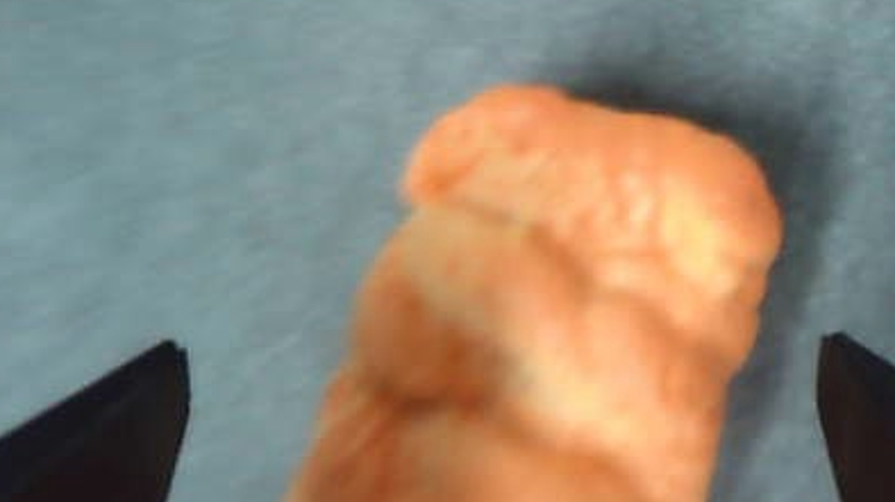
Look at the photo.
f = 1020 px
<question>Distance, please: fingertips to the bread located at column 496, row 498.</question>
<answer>My estimate: 1.7 cm.</answer>
